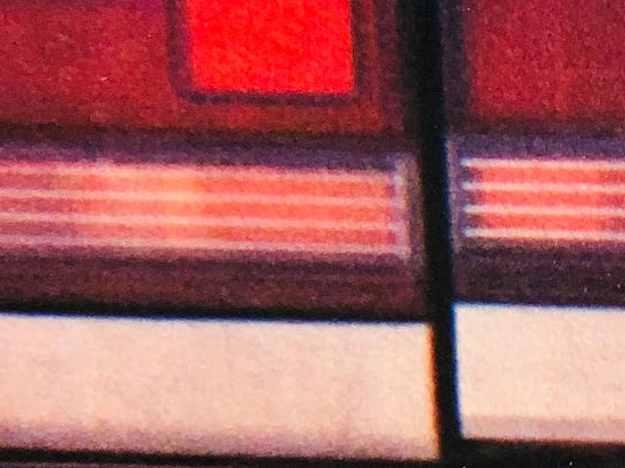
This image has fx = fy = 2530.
From the camera, how far is the red reflector square at (x=268, y=35)? Answer: Depth: 1.065 m.
Can you tell how far the point at (x=66, y=355) is from the camera? Answer: 1.095 m from the camera.
Estimate the distance from the camera to the point at (x=343, y=149). Answer: Maybe 1.070 m.
In this picture, how far from the camera is the point at (x=594, y=440)? Answer: I'd estimate 1.088 m.
quick q: the point at (x=263, y=118) under 0.69 m from the cam? Answer: no
The point at (x=263, y=118) and the red reflector square at (x=268, y=35): distance? Answer: I'd say 0.035 m.
How distant is the point at (x=343, y=149) from the point at (x=594, y=440)? Answer: roughly 0.164 m
